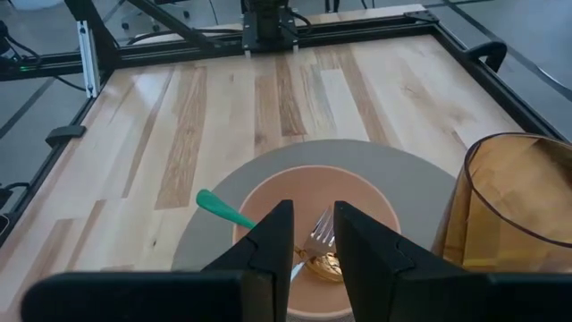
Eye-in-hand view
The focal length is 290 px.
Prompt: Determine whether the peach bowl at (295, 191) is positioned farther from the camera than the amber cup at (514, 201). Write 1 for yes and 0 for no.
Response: 1

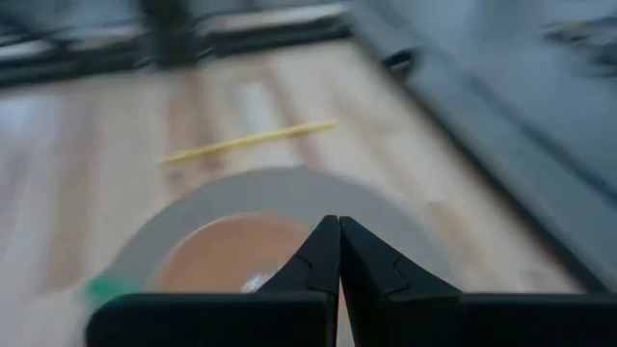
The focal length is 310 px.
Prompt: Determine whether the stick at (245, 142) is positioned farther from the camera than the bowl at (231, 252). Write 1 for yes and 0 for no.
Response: 1

